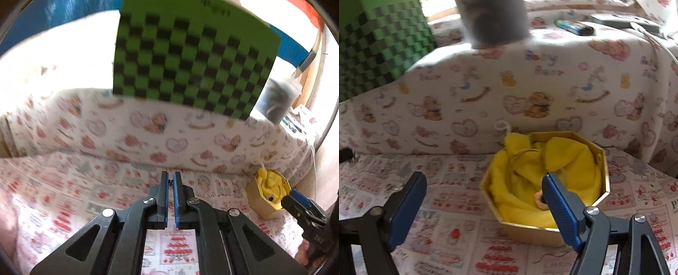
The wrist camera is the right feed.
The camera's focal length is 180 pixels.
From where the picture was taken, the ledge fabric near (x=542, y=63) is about 16.0 cm away.
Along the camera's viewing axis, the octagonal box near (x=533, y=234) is 12.8 cm out.
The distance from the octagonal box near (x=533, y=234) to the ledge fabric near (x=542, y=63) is 15.0 cm.
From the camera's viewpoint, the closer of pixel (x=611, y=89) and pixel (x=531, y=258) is pixel (x=531, y=258).
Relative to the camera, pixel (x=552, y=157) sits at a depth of 19.0 cm.
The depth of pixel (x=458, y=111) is 21.4 cm.
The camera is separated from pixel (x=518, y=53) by 15.9 cm.
